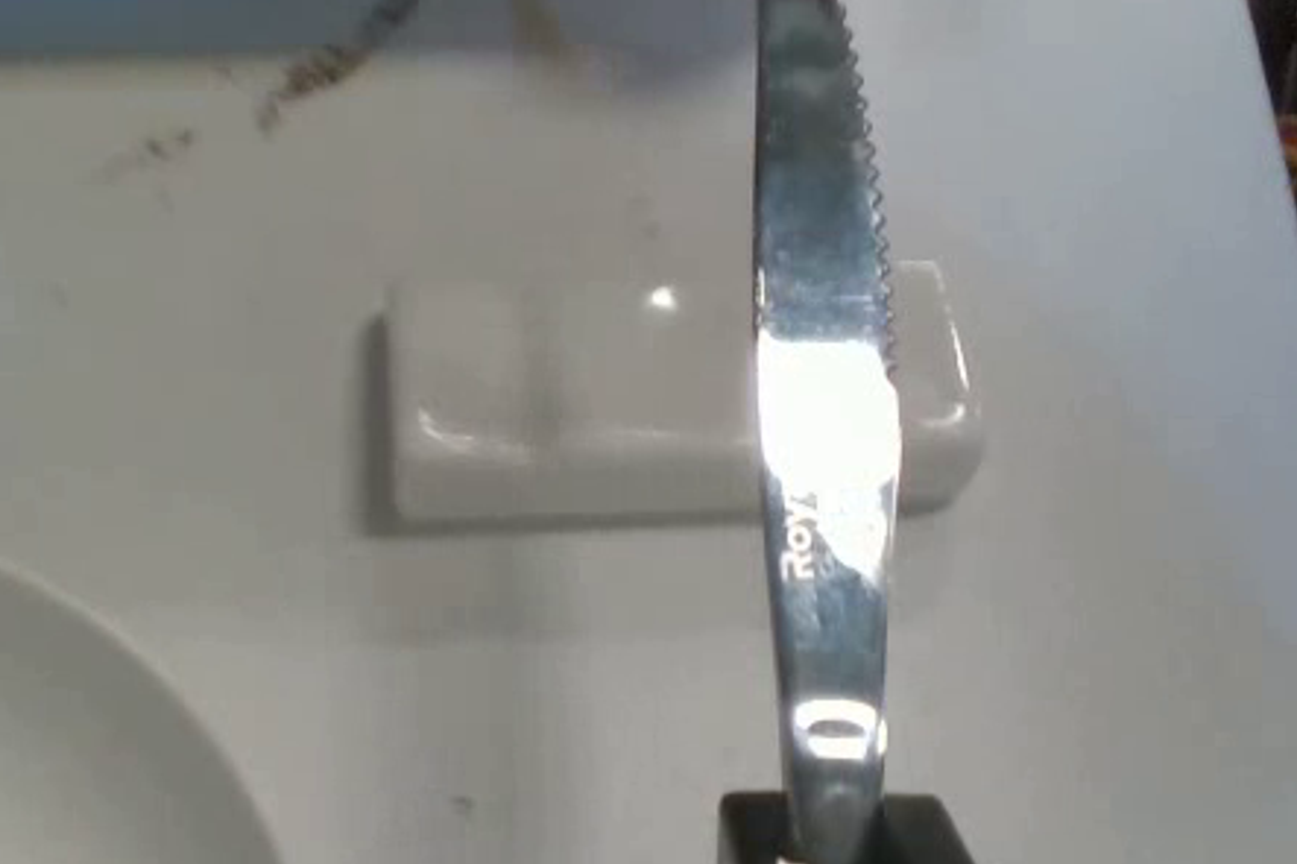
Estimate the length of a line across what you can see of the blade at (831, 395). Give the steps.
Physical span ≈ 1.4 cm
Edge pixels: (756, 397), (897, 395)
Apparent span = √((897 - 756)² + (397 - 395)²) = 141 px
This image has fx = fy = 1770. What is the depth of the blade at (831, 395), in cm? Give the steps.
Depth = focal length · physical span / apparent span = 1770 · 1.4 / 141 = 17.6 cm
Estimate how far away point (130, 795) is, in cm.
27.1
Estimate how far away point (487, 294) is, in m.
0.306
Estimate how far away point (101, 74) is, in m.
0.334
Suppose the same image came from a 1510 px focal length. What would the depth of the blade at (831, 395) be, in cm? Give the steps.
Depth = focal length · physical span / apparent span = 1510 · 1.4 / 141 = 15.0 cm
